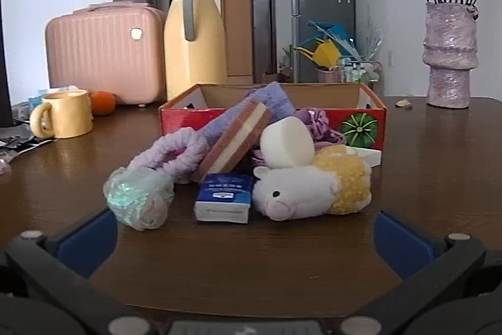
If the frame stays fixed, which way must the picture move to put the lilac headband seen at (x=175, y=152) in the centre, right or left? Right
If this photo were mirrored horizontally, would the lilac headband seen at (x=175, y=152) appear to the left or right of the white sponge seen at (x=289, y=142)? Right
